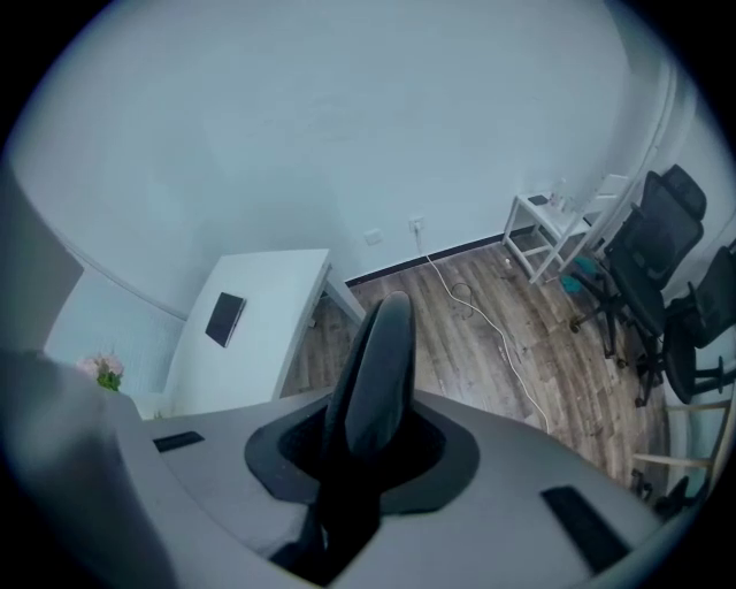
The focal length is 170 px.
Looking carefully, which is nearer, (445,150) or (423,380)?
(445,150)

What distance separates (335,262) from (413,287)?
55.2 cm

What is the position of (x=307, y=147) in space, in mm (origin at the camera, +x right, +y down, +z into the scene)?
(-223, -562, 500)

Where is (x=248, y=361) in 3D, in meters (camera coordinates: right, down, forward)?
(-0.270, 0.141, 0.337)

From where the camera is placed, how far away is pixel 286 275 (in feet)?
1.407

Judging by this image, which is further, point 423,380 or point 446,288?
point 446,288

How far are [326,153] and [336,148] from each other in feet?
0.141

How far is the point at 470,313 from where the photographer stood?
996 mm

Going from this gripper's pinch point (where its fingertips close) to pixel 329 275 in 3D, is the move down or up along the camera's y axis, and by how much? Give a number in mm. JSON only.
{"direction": "up", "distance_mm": 121}

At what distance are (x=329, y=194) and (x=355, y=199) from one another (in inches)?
4.86

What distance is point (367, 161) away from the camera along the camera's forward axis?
595mm

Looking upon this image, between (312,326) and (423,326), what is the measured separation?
0.779 m

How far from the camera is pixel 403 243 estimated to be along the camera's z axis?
1036 millimetres

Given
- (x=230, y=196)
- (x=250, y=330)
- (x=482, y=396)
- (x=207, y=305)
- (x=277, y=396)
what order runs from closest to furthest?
1. (x=277, y=396)
2. (x=250, y=330)
3. (x=207, y=305)
4. (x=230, y=196)
5. (x=482, y=396)

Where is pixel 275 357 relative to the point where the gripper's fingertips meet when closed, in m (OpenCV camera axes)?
(-0.185, 0.066, 0.219)

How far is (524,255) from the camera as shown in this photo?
0.989 m

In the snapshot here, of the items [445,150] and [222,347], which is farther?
[445,150]

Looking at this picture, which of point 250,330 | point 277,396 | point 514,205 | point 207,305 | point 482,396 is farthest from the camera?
point 514,205

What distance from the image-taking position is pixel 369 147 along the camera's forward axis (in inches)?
21.54

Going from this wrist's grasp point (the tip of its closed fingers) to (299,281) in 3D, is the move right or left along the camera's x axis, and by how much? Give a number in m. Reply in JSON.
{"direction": "left", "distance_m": 0.160}

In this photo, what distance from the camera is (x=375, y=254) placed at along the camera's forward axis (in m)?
1.075

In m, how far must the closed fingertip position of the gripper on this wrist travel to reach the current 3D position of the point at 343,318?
1.119

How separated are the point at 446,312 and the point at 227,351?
109.7 cm

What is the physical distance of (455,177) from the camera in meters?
0.700

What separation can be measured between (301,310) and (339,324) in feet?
2.774

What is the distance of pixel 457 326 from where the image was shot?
988 mm

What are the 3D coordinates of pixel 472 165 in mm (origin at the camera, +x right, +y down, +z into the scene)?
(505, -655, 643)
